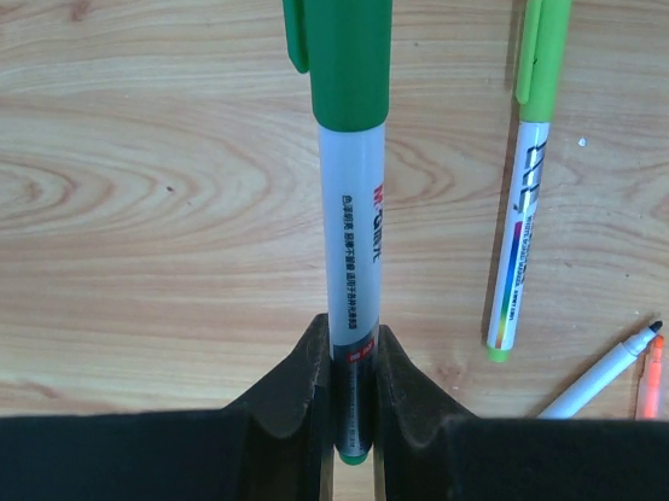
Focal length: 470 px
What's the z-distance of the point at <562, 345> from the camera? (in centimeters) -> roughly 20.0cm
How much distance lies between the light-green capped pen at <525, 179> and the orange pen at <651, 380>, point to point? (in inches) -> roughly 4.3in
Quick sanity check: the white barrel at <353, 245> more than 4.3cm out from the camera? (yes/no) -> yes
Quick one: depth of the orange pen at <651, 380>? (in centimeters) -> roughly 19.2cm
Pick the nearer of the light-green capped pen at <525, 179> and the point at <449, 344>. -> the light-green capped pen at <525, 179>
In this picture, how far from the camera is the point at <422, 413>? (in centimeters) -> roughly 7.6cm
